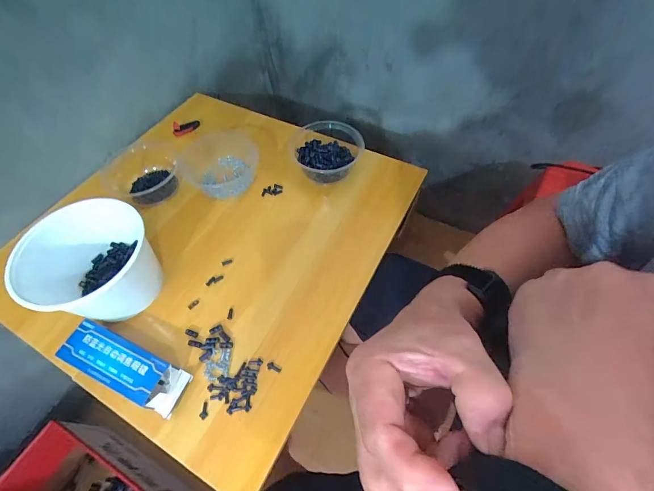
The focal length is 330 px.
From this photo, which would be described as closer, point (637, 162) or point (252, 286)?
point (637, 162)

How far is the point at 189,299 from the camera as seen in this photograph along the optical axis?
0.499 metres

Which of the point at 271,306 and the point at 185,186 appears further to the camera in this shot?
the point at 185,186

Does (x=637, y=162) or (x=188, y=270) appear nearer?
(x=637, y=162)

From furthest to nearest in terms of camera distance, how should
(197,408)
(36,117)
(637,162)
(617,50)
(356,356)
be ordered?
(617,50)
(36,117)
(197,408)
(637,162)
(356,356)

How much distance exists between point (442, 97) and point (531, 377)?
2.948 ft

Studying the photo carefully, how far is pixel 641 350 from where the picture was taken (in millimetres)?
159

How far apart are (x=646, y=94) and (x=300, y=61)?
0.816 m

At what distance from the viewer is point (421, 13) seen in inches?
21.75

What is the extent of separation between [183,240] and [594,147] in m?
1.022

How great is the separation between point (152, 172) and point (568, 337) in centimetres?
66.3

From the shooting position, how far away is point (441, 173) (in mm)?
960

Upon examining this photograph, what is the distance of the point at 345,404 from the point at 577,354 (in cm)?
78.7

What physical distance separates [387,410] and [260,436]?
308 millimetres

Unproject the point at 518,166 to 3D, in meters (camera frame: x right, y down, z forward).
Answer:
(0.538, -0.223, 0.919)

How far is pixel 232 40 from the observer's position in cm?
83.0

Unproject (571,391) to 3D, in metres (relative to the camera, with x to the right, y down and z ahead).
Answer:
(0.112, 0.067, 0.149)

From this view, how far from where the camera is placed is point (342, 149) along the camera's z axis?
2.001 feet

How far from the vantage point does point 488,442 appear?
153 millimetres

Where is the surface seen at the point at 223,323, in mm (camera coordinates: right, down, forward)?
(-152, 114, 479)

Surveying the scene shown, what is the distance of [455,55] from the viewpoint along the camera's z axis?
767 mm

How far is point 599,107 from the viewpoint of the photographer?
0.795 meters

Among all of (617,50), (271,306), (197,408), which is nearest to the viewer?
(197,408)
